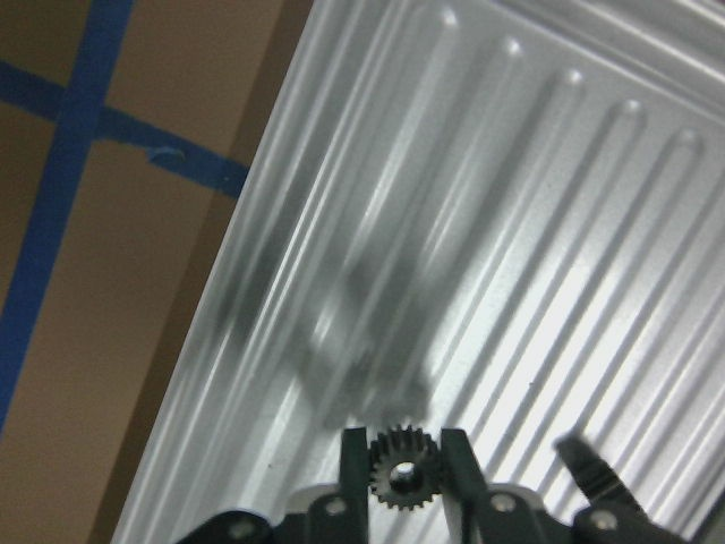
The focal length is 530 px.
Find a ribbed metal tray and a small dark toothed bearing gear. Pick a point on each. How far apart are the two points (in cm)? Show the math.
Ribbed metal tray: at (474, 243), depth ≈ 15.4 cm
Small dark toothed bearing gear: at (403, 453), depth ≈ 13.8 cm
Gap in the image plane ≈ 6.0 cm
Depth gap = 15.4 − 13.8 = 1.6 cm
Total distance = √(gap in the image plane² + depth gap²) = √(6.0² + 1.6²) = 6.2 cm
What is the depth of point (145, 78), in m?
0.14
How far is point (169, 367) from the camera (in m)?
0.16
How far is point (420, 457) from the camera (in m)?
0.14
